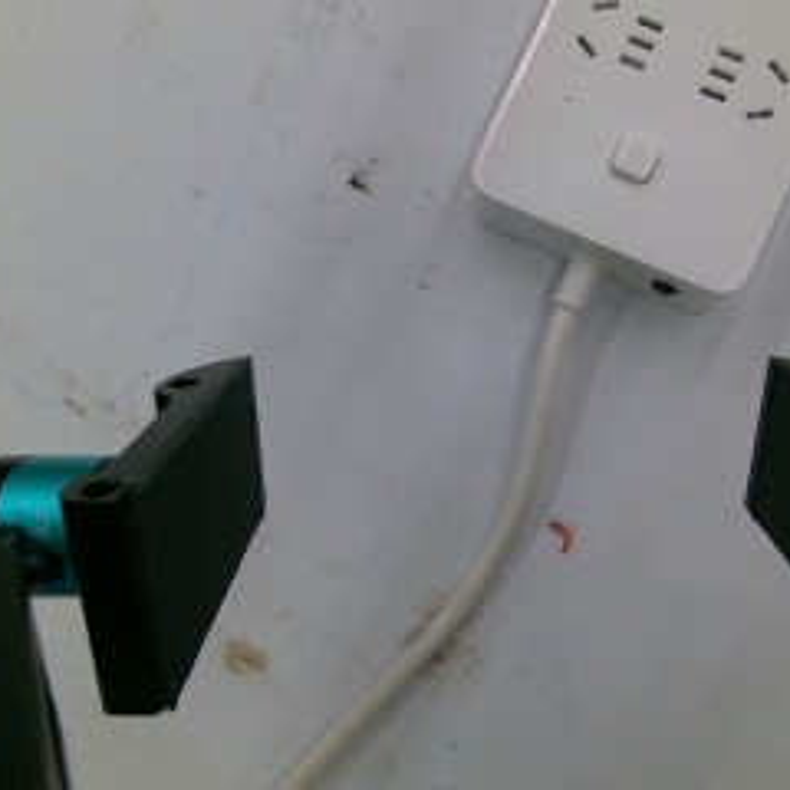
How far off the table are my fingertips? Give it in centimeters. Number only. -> 12.1
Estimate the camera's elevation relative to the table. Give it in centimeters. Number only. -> 23.5
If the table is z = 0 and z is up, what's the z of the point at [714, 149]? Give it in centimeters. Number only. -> 2.9
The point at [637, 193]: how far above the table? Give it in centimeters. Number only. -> 2.9
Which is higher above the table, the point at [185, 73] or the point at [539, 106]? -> point at [539, 106]
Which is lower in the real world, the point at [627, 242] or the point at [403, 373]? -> point at [403, 373]
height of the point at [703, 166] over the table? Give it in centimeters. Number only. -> 2.9
